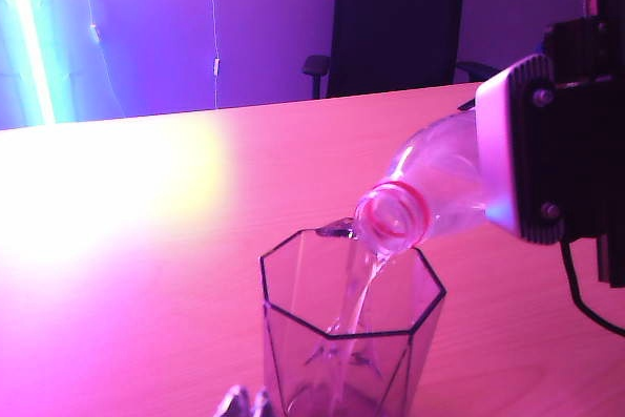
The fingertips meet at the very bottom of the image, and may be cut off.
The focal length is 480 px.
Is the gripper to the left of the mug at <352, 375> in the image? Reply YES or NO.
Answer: YES
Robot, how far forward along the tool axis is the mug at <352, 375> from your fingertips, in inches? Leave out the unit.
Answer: 2.8
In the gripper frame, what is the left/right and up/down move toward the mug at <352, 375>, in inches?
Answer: 1.2 to the right, 2.6 down
